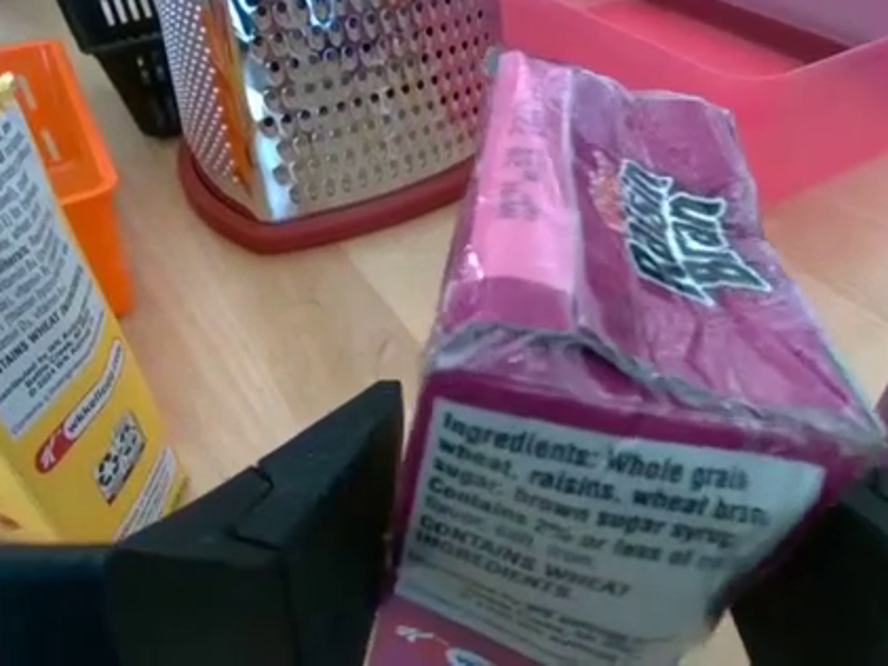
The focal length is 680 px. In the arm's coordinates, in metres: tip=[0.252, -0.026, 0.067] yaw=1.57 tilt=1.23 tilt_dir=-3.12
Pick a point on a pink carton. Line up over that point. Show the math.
Pink carton: pixel (638, 363)
Going straight down, the gripper lands at: (535, 407)
Gap right in the picture ~ 0.009 m
Gap up in the picture ~ -0.027 m (measured in the arm's xy plane; from this camera angle, the point appears above the landing spot)
Picture right, in the arm's axes = (cos(yaw), sin(yaw)) = (cos(1.57), sin(1.57)) = (0.001, 1.000)
Picture up, in the arm's axes = (-sin(yaw), cos(yaw)) = (-1.000, 0.001)
Move = gap right * picture right + gap up * picture up = 0.009 * (0.001, 1.000) + (-0.027) * (-1.000, 0.001) = (0.027, 0.009) m
New position = tip + move = (0.252, -0.026) + (0.027, 0.009) = (0.279, -0.017) m
Distance to move = sqrt(0.027**2 + 0.009**2) = 0.028 m
Lined up before the move (within 0.02 m)? 0.028 >= 0.02, so no
